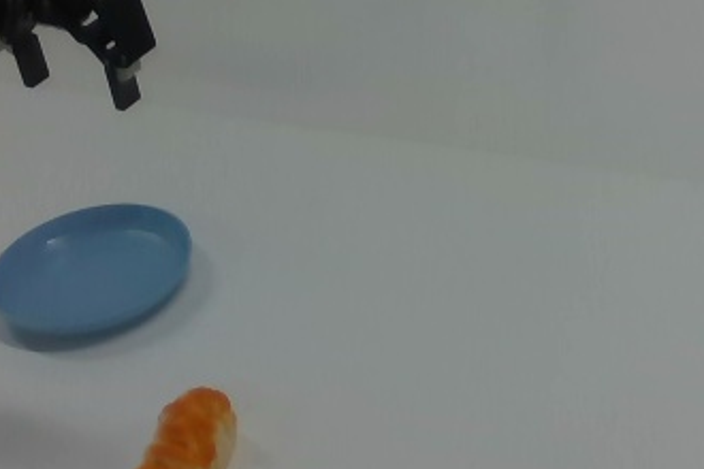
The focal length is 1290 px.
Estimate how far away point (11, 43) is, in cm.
96.3
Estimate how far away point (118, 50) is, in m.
0.901
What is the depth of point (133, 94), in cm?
93.6
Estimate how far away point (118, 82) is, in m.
0.930
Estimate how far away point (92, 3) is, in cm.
91.4
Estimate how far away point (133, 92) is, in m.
0.937
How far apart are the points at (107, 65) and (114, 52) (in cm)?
1.1
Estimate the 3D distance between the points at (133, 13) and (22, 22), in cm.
10.2
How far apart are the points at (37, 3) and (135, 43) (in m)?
0.080
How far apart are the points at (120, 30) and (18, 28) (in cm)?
10.5
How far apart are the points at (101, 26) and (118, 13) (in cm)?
3.5
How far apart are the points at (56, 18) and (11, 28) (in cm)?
5.5
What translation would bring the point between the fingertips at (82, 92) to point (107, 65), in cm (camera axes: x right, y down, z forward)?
3.0, -1.5, -5.5
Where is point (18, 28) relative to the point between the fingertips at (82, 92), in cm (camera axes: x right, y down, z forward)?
-4.1, -4.5, -2.5
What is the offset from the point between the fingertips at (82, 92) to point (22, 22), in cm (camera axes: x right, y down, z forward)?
-3.8, -4.9, -2.7
